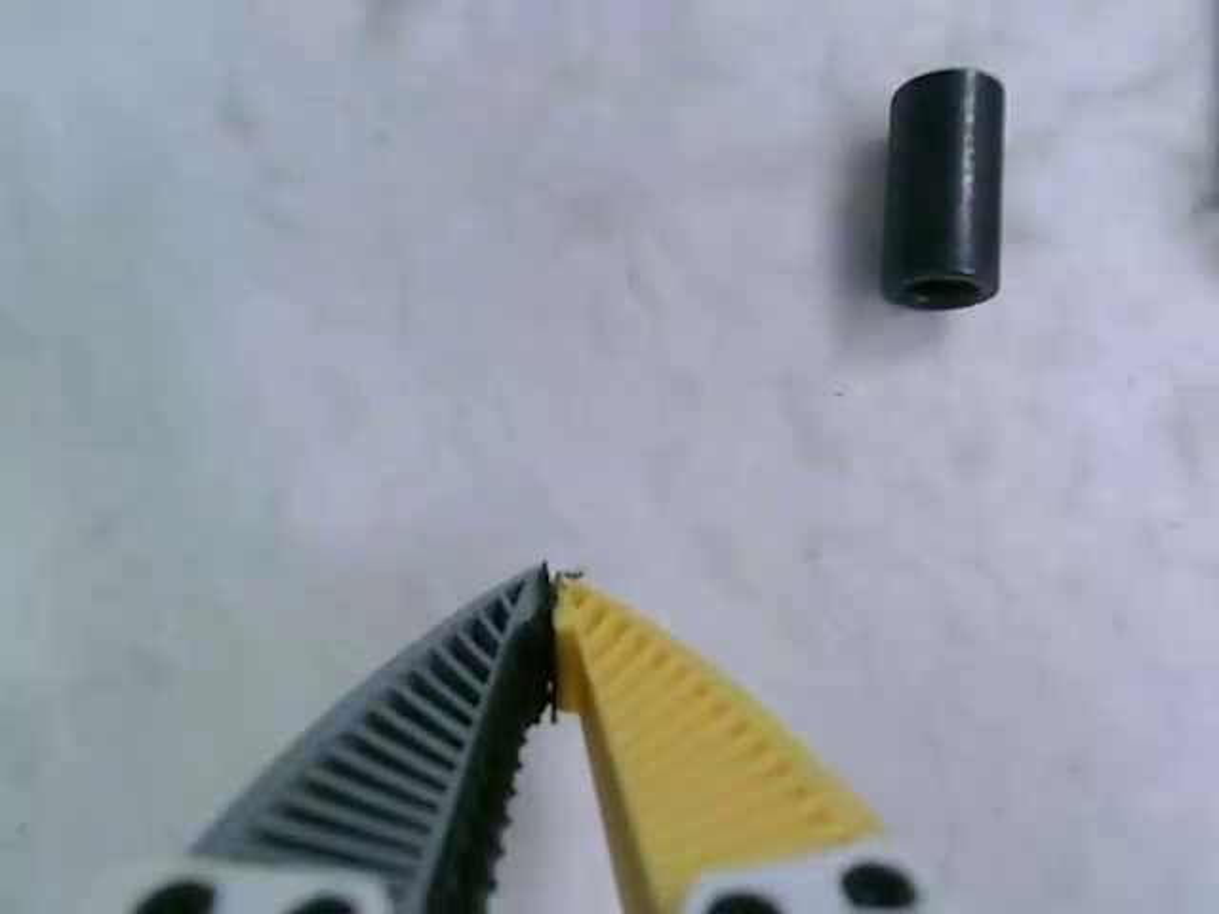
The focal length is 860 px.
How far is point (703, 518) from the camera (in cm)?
14.2
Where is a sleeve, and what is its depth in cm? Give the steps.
Location: (943, 187)
Endpoints: (939, 310), (946, 70)
Apparent span = √((946 - 939)² + (310 - 70)²) = 240 px
True span ≈ 3.7 cm
Depth = focal length × true span / apparent span = 860 × 3.7 / 240 = 13.3 cm
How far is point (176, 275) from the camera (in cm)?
15.2
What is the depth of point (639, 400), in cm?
14.5
